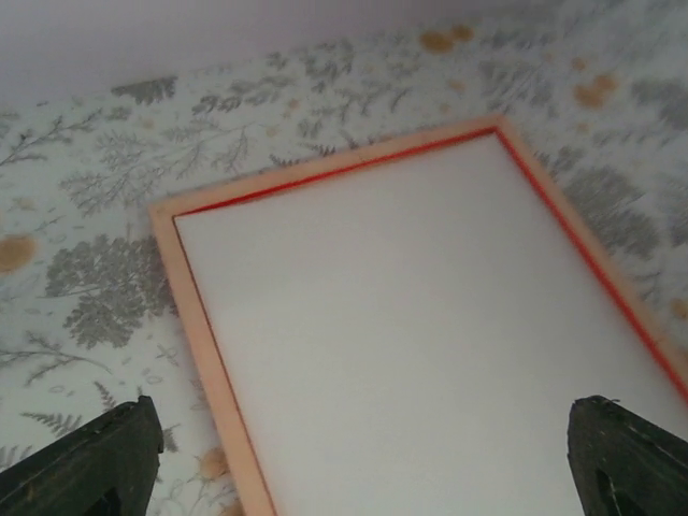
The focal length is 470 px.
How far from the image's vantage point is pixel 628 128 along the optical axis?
500mm

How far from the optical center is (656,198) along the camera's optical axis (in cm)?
45.6

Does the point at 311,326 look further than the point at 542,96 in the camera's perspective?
No

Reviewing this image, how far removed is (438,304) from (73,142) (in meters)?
0.331

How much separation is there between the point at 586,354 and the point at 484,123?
235mm

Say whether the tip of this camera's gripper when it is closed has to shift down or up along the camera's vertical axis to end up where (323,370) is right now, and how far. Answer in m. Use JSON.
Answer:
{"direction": "down", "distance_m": 0.046}

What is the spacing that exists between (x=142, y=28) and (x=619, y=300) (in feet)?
1.509

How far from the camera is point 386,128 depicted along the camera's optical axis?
448 mm

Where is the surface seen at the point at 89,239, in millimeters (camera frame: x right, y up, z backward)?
(-192, 14, -353)

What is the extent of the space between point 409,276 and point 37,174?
0.309 metres

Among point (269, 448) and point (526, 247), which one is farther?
point (526, 247)

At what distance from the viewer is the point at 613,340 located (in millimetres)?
374

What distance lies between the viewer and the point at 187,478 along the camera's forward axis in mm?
289

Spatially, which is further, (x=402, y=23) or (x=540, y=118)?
(x=402, y=23)

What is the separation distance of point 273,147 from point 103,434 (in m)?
0.364

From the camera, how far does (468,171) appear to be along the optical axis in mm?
435

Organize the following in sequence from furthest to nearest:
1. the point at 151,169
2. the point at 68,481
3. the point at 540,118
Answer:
the point at 540,118 > the point at 151,169 > the point at 68,481

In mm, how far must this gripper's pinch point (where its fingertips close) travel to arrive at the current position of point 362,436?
236

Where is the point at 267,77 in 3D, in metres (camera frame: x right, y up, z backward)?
(-0.075, 0.177, -0.457)

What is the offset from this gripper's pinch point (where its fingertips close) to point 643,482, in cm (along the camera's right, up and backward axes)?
(4.3, 0.0, 2.5)

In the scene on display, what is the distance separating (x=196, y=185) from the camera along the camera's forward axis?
0.390 m

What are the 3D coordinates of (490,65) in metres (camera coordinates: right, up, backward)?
(0.165, 0.216, -0.515)

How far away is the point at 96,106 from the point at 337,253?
252 mm

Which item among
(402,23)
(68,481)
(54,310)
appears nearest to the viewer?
(68,481)

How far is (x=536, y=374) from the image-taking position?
0.352m

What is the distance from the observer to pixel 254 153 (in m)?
0.412

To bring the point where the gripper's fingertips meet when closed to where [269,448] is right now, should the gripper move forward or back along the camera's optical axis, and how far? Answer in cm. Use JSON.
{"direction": "forward", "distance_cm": 20.8}
